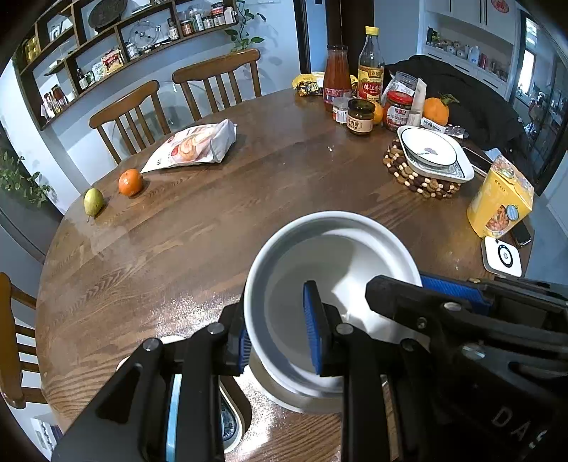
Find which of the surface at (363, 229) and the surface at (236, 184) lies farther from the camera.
surface at (236, 184)
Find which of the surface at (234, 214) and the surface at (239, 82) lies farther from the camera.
surface at (239, 82)
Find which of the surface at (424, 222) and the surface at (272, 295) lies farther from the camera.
surface at (424, 222)
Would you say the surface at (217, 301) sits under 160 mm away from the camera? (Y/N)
N.
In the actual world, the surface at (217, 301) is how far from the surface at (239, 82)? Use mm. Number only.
1465
